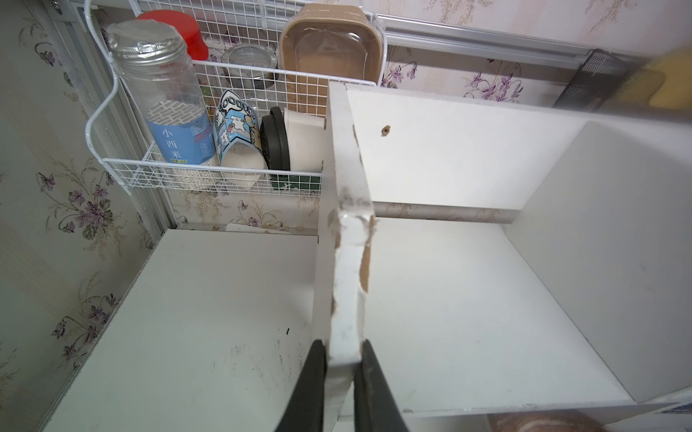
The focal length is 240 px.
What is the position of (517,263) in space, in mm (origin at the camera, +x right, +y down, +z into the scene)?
(153, 41, 212)

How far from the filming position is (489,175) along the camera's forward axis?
19.2 cm

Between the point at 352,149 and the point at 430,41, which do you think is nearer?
the point at 352,149

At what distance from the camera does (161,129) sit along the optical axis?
0.245 meters

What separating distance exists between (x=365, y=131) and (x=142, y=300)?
1.499 feet

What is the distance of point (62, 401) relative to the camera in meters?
0.299

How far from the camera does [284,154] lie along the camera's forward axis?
0.276 meters

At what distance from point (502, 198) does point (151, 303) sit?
0.511 m

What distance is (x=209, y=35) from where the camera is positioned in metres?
0.356

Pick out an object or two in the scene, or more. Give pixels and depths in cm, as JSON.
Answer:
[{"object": "bookshelf", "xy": [468, 298], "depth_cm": 18.1}]

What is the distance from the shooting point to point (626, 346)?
0.147m

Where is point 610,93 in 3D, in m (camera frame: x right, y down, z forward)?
(0.430, -0.181, 0.388)

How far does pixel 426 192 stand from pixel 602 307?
5.22 inches

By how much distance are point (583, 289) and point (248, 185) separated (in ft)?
1.089

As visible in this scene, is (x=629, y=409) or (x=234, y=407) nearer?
(x=629, y=409)

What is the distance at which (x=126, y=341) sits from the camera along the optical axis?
0.353 metres

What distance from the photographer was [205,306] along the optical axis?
1.325 ft

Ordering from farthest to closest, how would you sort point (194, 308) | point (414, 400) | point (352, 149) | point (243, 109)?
1. point (194, 308)
2. point (243, 109)
3. point (414, 400)
4. point (352, 149)
